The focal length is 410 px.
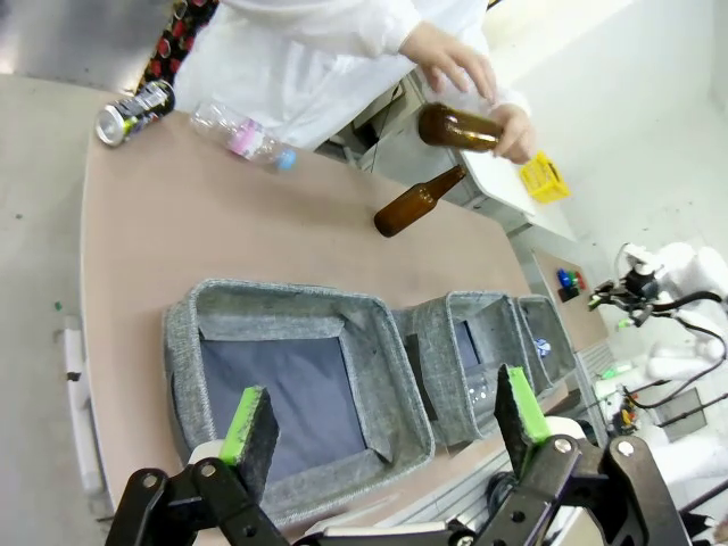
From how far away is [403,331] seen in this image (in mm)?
597

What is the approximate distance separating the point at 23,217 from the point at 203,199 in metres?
1.04

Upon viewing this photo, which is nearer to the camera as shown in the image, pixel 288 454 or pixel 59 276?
pixel 288 454

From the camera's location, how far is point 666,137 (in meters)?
2.53

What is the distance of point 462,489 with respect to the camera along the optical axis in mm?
797

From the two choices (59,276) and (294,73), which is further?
(59,276)

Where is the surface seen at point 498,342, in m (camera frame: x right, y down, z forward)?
(0.269, 0.128, 0.793)

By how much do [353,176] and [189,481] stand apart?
730 millimetres

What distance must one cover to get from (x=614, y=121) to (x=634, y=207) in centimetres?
86.1

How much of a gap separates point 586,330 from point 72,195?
8.275 ft

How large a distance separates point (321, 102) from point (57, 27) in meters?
1.79

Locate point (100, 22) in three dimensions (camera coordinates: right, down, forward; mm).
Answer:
(-1381, -1345, 1534)

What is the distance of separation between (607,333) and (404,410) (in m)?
2.57

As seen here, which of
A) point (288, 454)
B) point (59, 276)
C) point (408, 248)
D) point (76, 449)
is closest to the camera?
point (288, 454)

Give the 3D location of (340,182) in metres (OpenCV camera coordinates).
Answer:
(-0.044, -0.176, 0.739)

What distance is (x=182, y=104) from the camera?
0.62 meters

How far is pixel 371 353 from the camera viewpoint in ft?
1.80

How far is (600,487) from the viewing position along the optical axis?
84 mm

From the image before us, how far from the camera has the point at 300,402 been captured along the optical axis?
0.46m

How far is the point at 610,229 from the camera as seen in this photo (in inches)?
118.66

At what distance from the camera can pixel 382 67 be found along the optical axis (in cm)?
67.8

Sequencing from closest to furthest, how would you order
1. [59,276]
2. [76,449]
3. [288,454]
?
1. [288,454]
2. [76,449]
3. [59,276]

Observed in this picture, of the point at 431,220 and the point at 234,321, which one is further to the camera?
the point at 431,220
